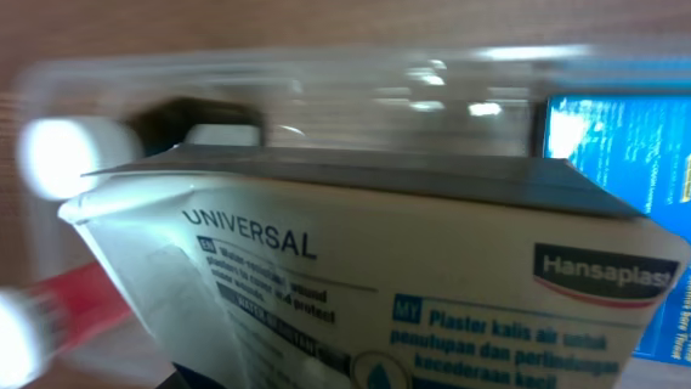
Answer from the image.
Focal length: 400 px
is the point at (412, 139) closer than 0.1 meters to the camera
A: No B: Yes
Answer:
A
How far into the scene is the point at (524, 108), counting from the camera?
A: 0.199 meters B: 0.092 meters C: 0.043 meters D: 0.020 meters
Answer:
A
Is the point at (304, 75) set back farther from the camera than the point at (154, 144)?
A: No B: Yes
Answer:
B
Please compare the point at (473, 321) and the point at (9, 16) and say which is nearer to the camera.
A: the point at (9, 16) B: the point at (473, 321)
Answer:
B
